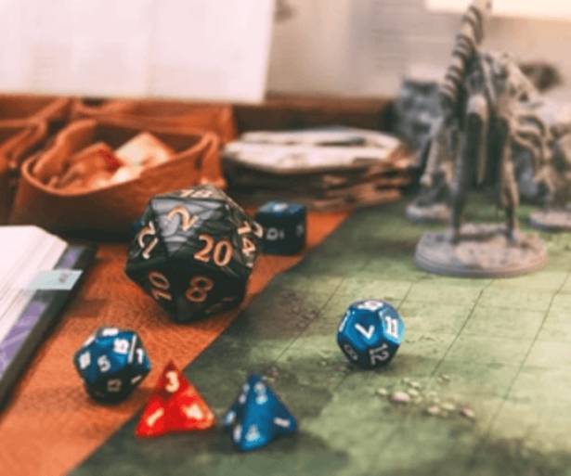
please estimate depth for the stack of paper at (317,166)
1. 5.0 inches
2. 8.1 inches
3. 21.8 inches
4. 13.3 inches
3
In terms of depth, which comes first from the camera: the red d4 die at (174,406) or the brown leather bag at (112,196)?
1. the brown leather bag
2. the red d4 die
2
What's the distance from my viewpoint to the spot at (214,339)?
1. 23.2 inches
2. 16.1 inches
2
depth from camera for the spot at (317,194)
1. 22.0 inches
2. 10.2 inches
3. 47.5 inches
1
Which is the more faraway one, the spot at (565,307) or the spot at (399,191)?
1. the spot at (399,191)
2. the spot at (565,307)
1
